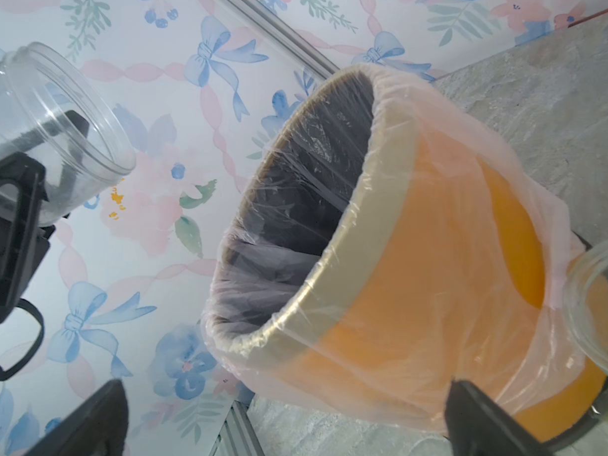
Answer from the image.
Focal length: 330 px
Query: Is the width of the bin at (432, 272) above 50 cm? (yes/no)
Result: no
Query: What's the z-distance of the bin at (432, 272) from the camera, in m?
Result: ~0.178 m
